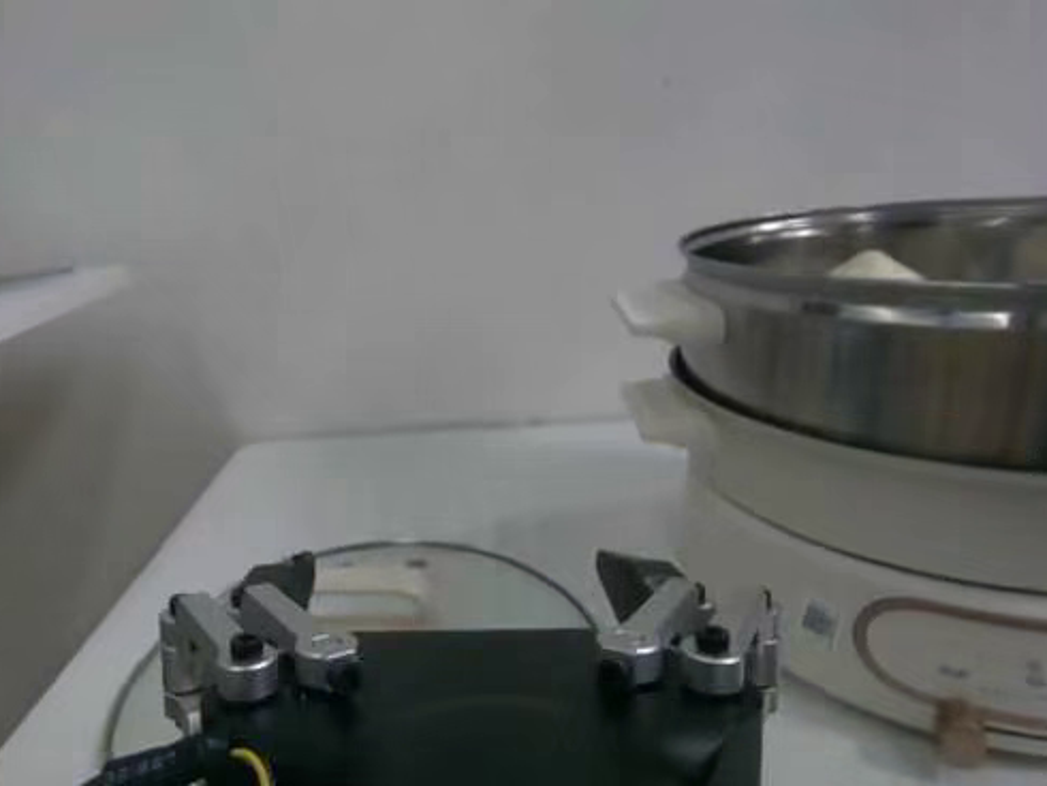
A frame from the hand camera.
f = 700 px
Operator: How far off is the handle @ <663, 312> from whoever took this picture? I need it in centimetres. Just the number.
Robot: 37.0
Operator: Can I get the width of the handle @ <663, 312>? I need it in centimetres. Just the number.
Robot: 5.3
